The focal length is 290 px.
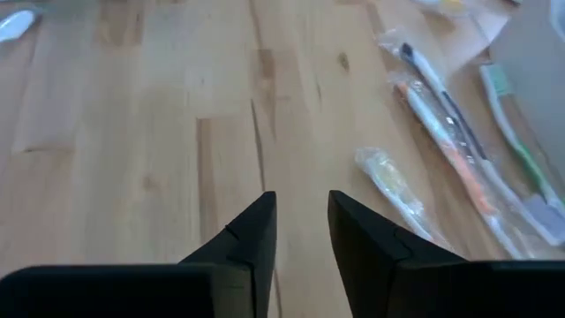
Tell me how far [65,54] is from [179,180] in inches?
6.09

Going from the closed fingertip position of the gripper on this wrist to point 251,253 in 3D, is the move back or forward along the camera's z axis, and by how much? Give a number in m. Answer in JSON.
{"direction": "back", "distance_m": 0.047}

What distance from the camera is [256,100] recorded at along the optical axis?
22.8cm

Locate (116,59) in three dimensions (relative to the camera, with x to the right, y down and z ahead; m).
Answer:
(-0.137, -0.081, 0.238)

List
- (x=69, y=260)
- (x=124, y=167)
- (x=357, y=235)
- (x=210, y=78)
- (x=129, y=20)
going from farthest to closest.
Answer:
(x=129, y=20), (x=210, y=78), (x=124, y=167), (x=69, y=260), (x=357, y=235)

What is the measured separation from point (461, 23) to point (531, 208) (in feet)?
0.599

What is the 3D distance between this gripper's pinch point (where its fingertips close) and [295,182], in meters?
0.093

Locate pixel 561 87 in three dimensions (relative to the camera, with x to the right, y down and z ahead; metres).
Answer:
(0.195, -0.048, 0.198)

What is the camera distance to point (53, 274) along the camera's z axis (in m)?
0.035

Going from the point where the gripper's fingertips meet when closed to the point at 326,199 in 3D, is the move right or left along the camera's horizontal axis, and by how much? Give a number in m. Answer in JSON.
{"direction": "right", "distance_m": 0.021}

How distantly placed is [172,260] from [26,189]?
11.3 centimetres

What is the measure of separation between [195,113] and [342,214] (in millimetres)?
165

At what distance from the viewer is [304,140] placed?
0.708ft

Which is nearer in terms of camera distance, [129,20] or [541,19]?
[541,19]

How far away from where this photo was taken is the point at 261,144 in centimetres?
21.3

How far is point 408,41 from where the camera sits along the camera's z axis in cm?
26.0

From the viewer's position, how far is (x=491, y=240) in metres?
0.190

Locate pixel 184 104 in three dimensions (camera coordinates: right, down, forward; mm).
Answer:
(-75, -40, 223)

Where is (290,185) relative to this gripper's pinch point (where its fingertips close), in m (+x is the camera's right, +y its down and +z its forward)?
(-0.003, 0.001, 0.092)

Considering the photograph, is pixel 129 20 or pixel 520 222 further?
pixel 129 20

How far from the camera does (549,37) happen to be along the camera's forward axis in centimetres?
20.0

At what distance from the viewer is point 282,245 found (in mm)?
185

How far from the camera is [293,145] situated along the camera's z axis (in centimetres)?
21.4

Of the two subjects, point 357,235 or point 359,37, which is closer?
point 357,235

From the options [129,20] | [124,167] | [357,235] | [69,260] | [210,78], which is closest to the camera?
[357,235]

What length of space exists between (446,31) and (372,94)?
109 mm

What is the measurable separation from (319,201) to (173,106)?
13.2 cm
